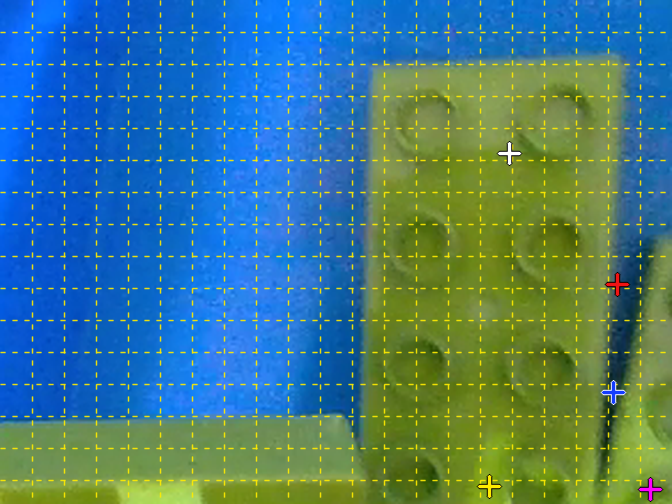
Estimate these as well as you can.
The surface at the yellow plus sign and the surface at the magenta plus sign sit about 0.024 m from each other.
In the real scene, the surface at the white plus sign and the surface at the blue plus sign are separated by 0.040 m, point to point.
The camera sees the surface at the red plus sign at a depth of 0.142 m.
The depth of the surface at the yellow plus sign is 0.128 m.
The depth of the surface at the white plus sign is 0.127 m.
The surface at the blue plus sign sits 0.140 m from the camera.
